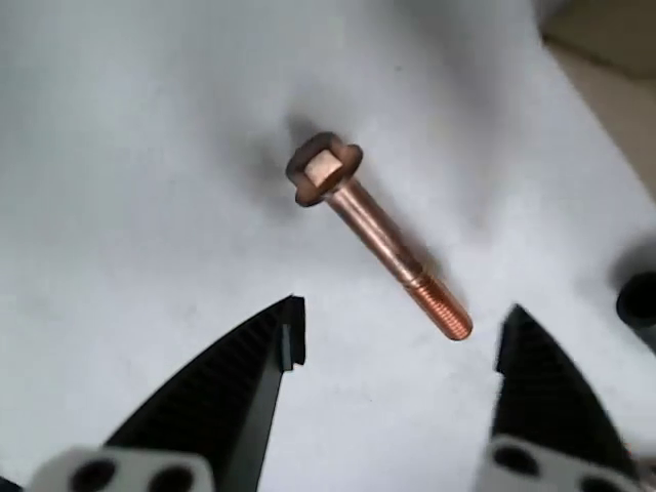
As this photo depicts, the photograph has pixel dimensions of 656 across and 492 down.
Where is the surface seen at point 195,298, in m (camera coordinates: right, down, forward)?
(-0.046, 0.018, 0.160)

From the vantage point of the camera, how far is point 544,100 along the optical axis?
0.401 feet

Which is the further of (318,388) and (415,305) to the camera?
(318,388)

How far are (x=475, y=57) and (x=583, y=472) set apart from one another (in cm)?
9.6

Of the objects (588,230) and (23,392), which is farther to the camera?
(23,392)

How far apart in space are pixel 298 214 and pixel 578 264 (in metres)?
0.088

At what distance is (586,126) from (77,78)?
0.139 metres

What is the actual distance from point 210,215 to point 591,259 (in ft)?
0.388

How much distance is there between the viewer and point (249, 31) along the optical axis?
0.393ft

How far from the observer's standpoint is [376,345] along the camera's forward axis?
6.46 inches

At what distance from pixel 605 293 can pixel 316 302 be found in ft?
0.303

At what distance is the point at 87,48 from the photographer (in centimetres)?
12.4

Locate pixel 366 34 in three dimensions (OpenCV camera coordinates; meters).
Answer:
(0.010, -0.054, 0.118)

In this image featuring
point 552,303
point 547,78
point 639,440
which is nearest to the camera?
point 547,78

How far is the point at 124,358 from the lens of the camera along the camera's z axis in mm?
175

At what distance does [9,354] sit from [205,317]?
0.082 meters

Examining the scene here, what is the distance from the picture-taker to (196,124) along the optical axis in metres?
0.132

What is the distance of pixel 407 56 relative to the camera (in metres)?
0.120

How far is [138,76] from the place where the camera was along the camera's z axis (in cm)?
12.7

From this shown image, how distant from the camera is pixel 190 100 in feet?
0.423

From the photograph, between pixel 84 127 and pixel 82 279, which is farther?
pixel 82 279

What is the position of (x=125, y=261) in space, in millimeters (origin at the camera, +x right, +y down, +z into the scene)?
(-68, 5, 155)

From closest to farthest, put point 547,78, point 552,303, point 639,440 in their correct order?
1. point 547,78
2. point 552,303
3. point 639,440
